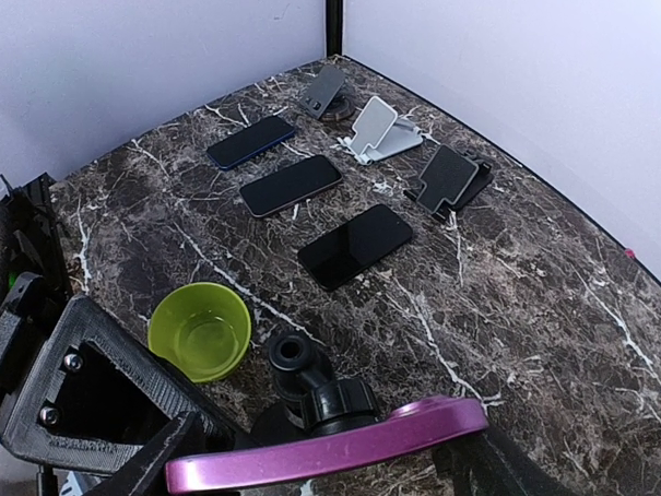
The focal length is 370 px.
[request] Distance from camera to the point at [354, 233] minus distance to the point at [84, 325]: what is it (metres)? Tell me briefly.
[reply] I'd say 0.380 metres.
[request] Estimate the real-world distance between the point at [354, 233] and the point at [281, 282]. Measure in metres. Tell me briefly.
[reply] Roughly 0.117 metres in a straight line.
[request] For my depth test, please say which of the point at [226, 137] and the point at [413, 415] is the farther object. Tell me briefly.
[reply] I think the point at [226, 137].
